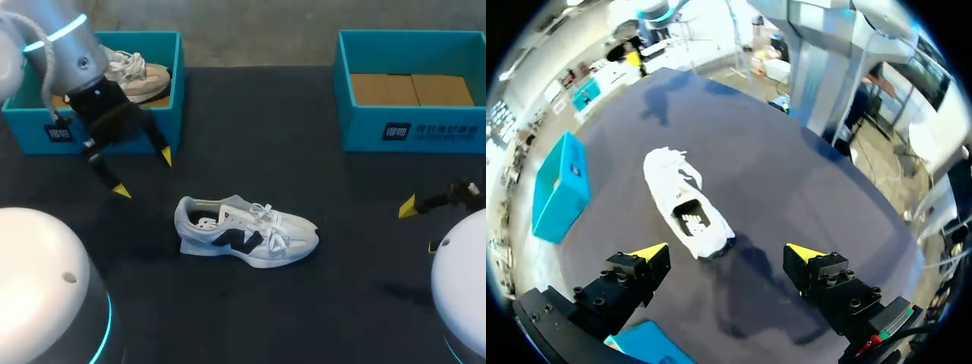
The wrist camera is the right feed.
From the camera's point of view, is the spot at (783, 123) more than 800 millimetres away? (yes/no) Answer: No
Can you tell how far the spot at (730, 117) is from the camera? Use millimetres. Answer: About 460 millimetres
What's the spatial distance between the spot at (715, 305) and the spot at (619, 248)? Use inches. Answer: About 10.5 inches
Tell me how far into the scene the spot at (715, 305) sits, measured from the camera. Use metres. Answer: About 0.251 metres
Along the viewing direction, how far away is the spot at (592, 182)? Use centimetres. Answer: About 41.6 centimetres
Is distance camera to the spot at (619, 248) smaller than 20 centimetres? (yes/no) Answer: No
